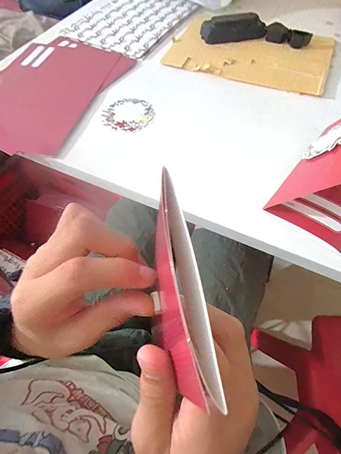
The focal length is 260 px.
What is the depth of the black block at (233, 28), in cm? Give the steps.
Opposite edges: (199, 32), (265, 25)
Actual size ≈ 11.6 cm
Apparent size = √((265 - 199)² + (32 - 25)²) = 66 px
Distance = focal length × actual size / apparent size = 260 × 11.6 / 66 = 45.7 cm
